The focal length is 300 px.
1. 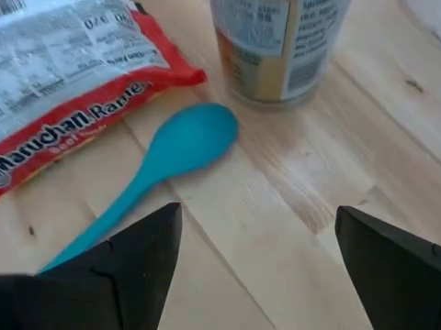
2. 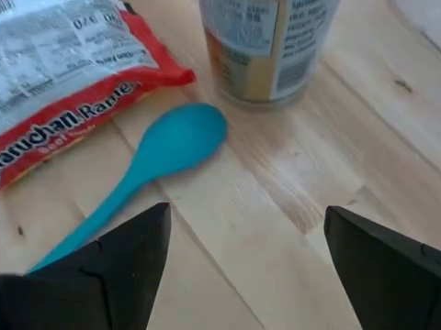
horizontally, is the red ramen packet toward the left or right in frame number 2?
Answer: Left
